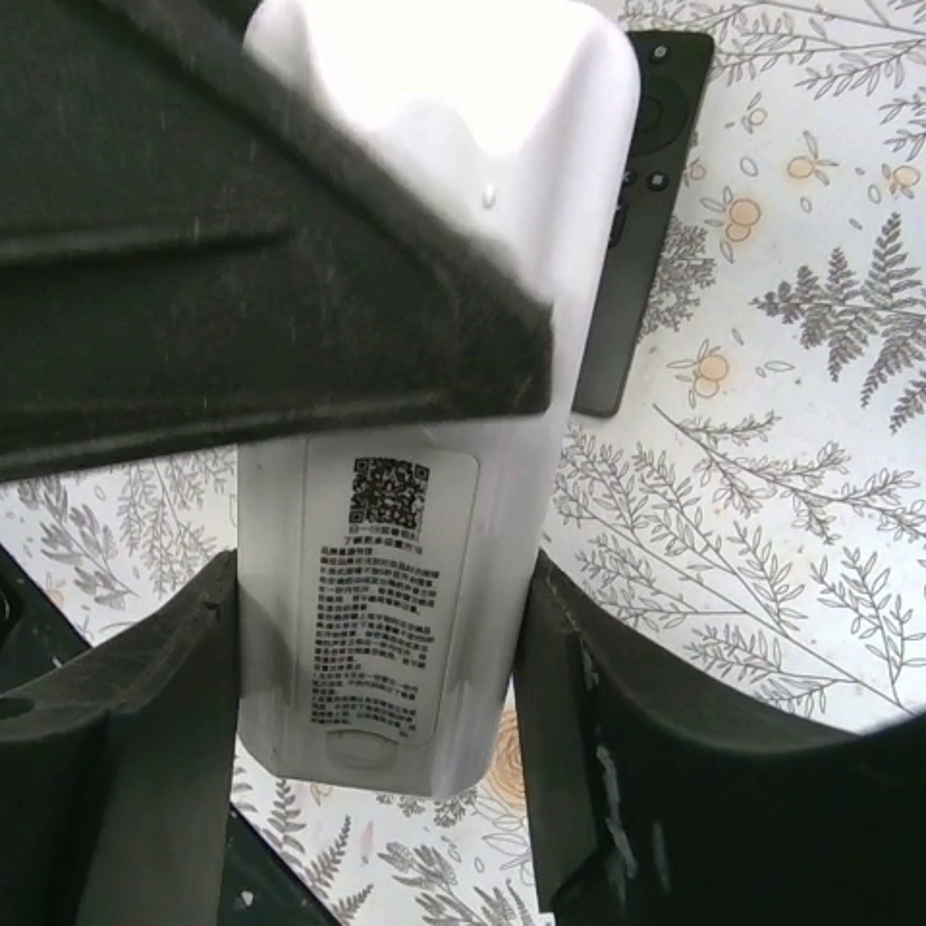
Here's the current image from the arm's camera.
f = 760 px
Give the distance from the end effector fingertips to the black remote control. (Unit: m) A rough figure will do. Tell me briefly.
The black remote control is 0.25 m away.
